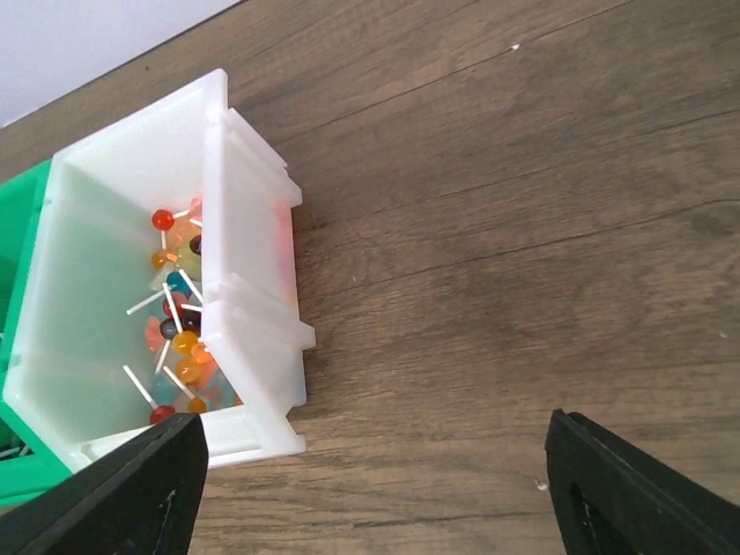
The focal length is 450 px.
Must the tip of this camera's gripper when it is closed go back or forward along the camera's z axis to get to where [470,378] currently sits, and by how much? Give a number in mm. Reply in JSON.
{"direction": "forward", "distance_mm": 105}

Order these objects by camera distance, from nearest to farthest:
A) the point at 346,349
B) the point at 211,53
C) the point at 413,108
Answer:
the point at 346,349, the point at 413,108, the point at 211,53

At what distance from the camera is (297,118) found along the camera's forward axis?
0.306m

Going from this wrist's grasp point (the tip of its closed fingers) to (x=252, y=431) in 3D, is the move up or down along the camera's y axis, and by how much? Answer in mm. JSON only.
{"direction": "down", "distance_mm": 30}

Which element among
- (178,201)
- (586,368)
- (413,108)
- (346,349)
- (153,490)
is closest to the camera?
(153,490)

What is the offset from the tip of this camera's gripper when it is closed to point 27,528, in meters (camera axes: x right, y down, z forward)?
(-0.043, -0.004, -0.041)

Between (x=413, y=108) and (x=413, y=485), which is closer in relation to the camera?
(x=413, y=485)

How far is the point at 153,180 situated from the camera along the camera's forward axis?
0.907ft

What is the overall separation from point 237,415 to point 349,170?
15.4cm

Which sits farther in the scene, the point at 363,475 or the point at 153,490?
the point at 363,475

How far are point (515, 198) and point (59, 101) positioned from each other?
1.588 feet

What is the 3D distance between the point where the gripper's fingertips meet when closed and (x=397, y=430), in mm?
116

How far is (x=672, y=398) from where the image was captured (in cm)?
16.7

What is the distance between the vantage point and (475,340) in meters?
0.205

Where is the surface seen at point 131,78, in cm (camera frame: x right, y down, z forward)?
(-22.3, -18.8, 42.1)

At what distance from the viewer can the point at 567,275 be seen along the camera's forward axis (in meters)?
0.198

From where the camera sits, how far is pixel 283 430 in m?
0.184

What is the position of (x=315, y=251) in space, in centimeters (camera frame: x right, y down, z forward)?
(-3.0, -1.5, 26.0)

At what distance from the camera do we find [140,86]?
1.337 feet

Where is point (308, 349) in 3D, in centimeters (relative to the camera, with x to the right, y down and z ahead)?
(-3.2, 3.8, 23.9)

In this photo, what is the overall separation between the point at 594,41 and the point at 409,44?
0.110 m

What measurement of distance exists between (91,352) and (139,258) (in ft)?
0.231

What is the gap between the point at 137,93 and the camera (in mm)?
405

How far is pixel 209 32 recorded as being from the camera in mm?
391

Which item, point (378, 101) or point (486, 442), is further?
point (378, 101)

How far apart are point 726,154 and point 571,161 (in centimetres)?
6.0

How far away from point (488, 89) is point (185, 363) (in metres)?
0.228
